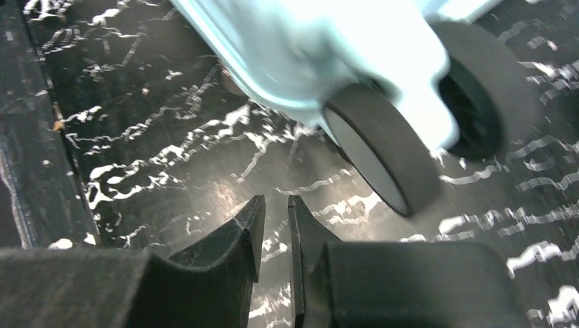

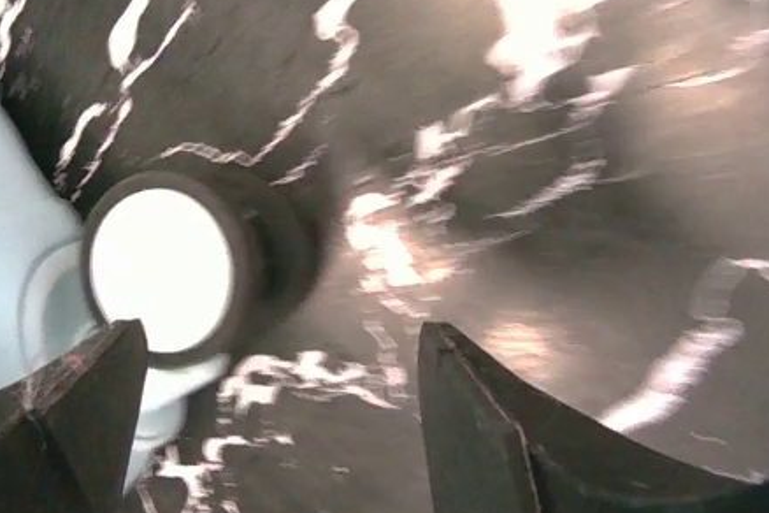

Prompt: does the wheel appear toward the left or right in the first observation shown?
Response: right

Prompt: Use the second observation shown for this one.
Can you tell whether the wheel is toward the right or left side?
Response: left

